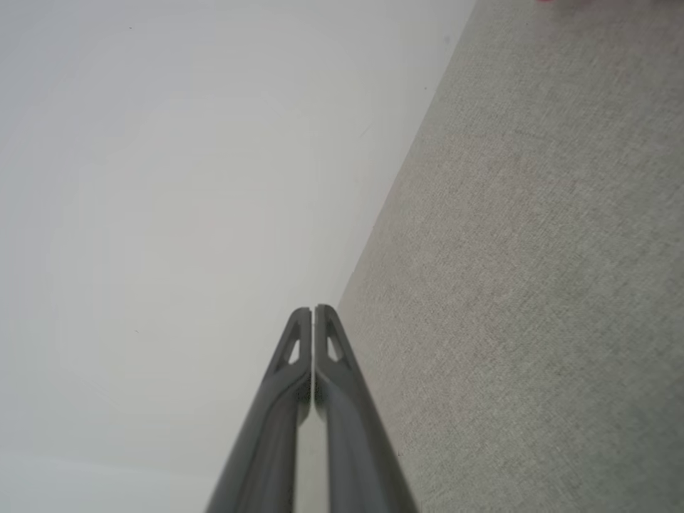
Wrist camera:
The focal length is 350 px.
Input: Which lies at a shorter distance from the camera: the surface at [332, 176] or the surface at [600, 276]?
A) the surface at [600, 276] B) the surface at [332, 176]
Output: A
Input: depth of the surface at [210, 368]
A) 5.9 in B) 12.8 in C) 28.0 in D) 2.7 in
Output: C
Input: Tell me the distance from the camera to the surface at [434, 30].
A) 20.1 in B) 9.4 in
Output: A
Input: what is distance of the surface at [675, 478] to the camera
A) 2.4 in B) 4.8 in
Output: B
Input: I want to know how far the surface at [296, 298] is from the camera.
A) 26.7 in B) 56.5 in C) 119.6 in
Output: A
